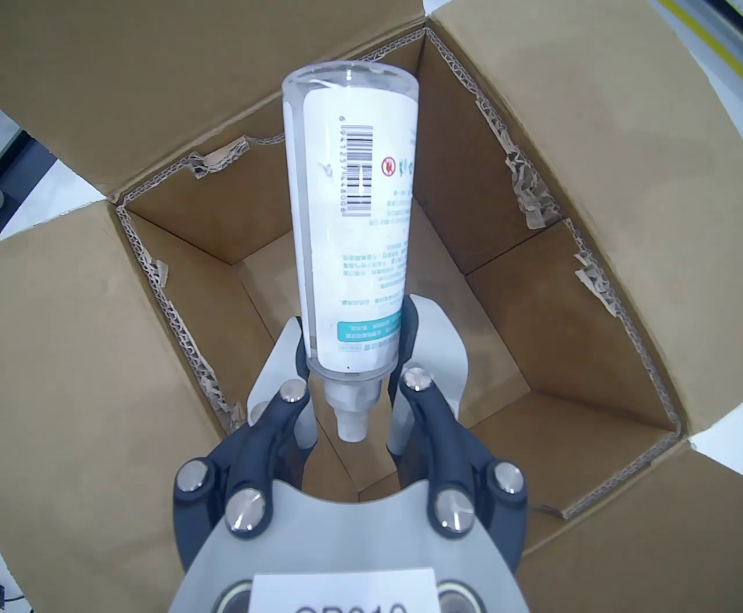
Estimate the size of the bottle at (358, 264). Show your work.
Real span ≈ 12.5 cm
Opposite edges: (348, 60), (367, 421)
Apparent span = √((367 - 348)² + (421 - 60)²) = 361 px
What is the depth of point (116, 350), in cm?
15.9
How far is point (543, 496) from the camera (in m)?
0.18
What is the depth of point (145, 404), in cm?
15.5
